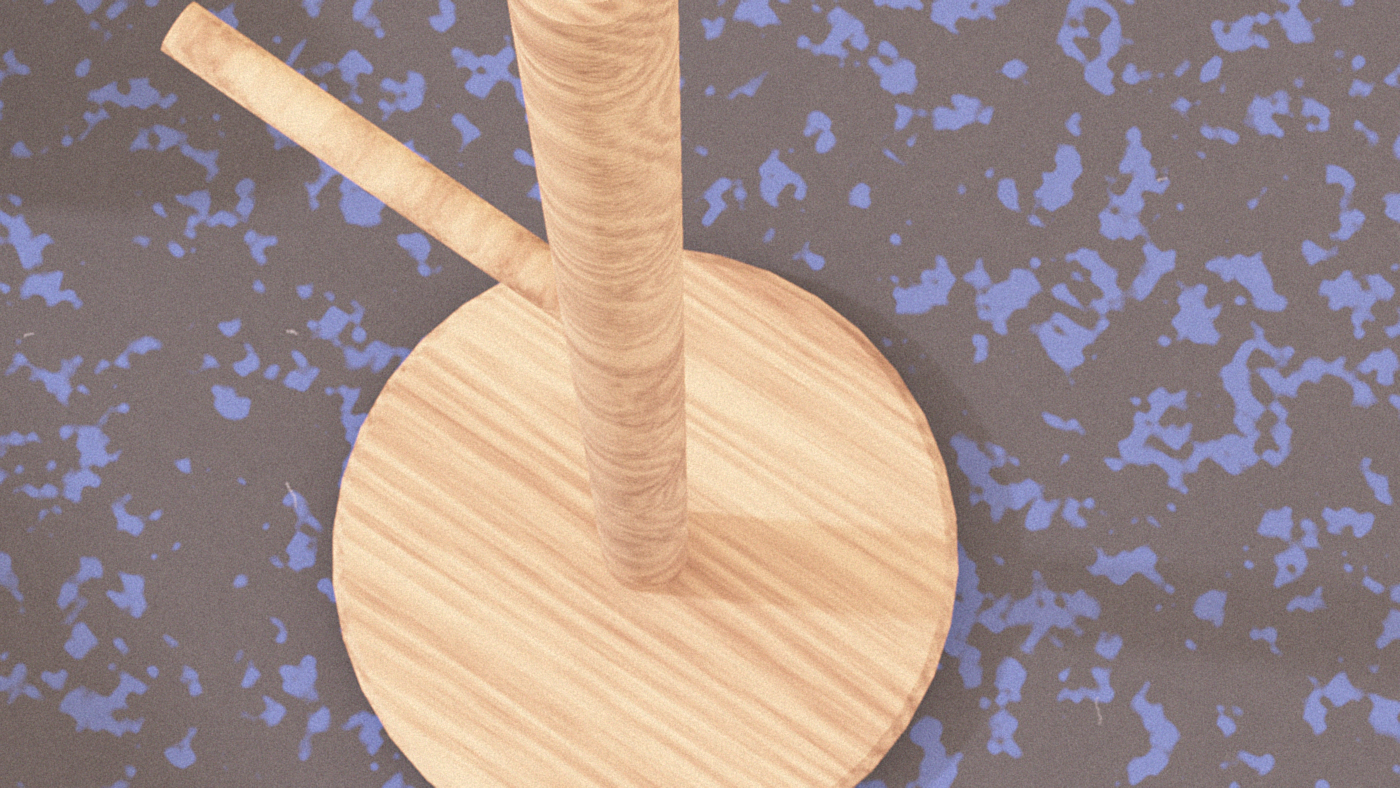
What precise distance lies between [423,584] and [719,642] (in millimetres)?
70

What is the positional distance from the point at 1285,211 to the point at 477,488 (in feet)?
0.676

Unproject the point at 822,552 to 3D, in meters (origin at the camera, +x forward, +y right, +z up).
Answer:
(0.862, 0.029, -0.037)

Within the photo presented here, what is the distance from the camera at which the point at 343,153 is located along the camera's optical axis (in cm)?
62.0

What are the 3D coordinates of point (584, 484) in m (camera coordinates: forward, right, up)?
(0.865, -0.027, -0.021)

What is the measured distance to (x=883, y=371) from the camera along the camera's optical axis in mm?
871

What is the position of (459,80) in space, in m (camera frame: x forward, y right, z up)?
(0.899, -0.058, 0.076)

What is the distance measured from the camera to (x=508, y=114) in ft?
2.943

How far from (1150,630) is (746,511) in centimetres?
10.0

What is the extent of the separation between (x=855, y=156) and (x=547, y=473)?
11.0 cm

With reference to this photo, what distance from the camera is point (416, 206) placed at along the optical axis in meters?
0.620

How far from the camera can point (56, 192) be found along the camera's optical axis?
2.931 feet

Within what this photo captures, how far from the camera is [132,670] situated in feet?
2.857

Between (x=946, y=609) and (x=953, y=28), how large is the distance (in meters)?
0.145

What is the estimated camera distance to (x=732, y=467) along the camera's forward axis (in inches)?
34.10

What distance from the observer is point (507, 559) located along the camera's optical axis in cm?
86.2

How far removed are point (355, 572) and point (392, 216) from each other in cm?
9.0

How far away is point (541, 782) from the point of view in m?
0.852
